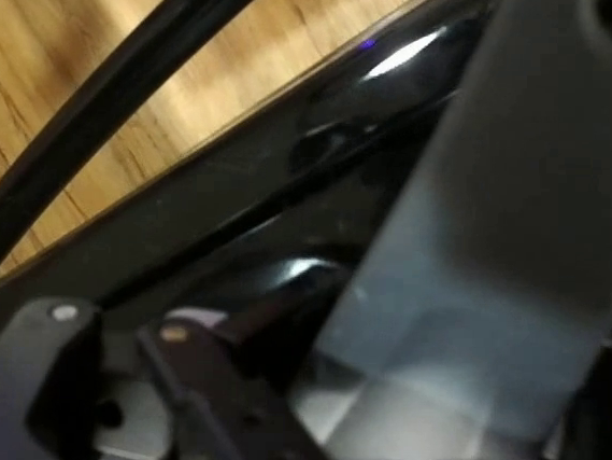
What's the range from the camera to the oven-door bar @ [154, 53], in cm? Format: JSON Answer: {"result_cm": 30.1}
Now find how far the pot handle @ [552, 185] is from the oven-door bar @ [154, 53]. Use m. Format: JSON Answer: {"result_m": 0.210}
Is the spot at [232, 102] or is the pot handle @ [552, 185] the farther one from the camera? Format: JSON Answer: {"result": "spot at [232, 102]"}
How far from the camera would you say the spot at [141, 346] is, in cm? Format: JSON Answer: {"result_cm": 12.1}
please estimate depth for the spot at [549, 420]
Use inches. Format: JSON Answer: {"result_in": 4.6}
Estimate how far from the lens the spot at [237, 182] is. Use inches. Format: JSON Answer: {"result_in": 9.0}
